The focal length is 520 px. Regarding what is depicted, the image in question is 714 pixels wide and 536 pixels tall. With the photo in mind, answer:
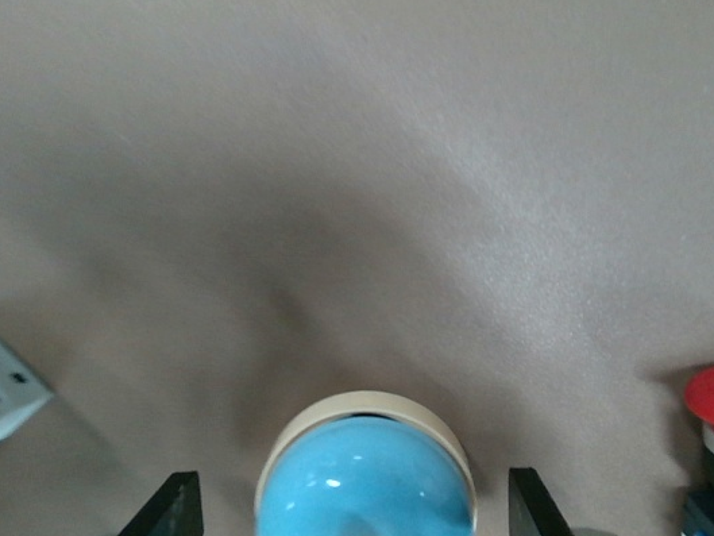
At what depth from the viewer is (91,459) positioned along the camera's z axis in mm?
159

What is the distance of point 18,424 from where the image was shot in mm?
155

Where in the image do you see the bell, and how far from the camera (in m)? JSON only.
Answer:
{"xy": [365, 516], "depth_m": 0.117}

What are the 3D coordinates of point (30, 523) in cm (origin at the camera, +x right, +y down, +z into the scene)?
(-10.0, 7.8, 16.2)

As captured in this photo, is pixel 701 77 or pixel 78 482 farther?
pixel 78 482

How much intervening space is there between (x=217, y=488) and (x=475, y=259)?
10.3 cm

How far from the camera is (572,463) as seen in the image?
0.492 ft

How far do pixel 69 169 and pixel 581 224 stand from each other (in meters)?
0.143

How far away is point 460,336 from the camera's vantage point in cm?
14.8

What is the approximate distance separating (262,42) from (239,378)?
9.3 cm

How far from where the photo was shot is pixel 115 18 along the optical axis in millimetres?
144

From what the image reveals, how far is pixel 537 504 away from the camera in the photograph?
0.120 m

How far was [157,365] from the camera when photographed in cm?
15.4

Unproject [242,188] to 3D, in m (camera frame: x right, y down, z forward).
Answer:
(-0.031, -0.022, 0.147)

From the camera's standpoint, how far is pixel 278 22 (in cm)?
14.2
